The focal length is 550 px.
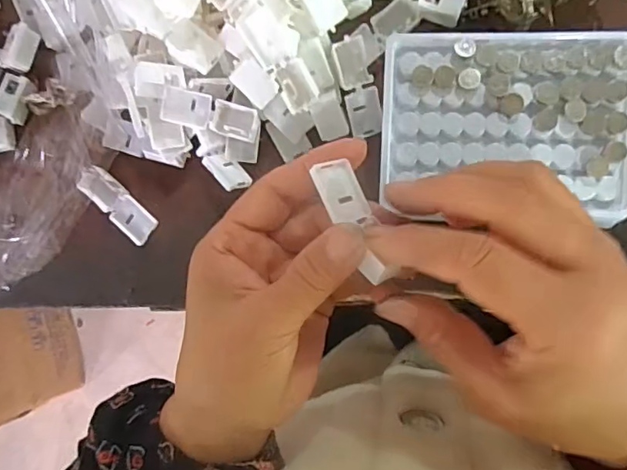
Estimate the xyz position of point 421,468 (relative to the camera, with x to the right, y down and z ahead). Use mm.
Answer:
(52, 112, 253)

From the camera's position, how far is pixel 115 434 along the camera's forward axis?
0.831ft

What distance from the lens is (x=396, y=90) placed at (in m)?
0.30

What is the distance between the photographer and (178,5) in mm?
292

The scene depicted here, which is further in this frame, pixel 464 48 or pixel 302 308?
pixel 464 48

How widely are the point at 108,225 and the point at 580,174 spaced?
27.1 cm

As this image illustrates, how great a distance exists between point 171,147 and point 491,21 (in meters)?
0.20

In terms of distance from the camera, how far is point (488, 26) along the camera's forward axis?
0.33 metres

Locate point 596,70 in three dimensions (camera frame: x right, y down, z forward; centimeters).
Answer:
(14.7, -8.4, 29.0)

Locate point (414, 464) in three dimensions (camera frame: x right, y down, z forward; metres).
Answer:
(0.049, 0.111, 0.257)

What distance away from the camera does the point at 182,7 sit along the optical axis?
0.960 ft

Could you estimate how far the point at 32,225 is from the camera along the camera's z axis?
34.5cm

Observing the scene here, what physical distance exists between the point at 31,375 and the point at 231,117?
0.80 metres

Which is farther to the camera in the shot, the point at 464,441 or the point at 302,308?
the point at 464,441

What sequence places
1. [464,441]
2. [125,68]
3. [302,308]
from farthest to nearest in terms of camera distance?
1. [125,68]
2. [464,441]
3. [302,308]

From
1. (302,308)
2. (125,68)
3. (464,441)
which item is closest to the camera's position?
(302,308)

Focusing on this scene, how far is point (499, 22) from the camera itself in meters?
0.32

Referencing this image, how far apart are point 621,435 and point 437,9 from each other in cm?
23.8

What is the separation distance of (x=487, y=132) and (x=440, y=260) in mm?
128

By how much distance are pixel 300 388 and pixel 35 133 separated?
24.2 cm

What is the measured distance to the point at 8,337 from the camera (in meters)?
0.89

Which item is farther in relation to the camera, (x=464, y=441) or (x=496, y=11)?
(x=496, y=11)

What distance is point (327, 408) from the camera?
331 mm
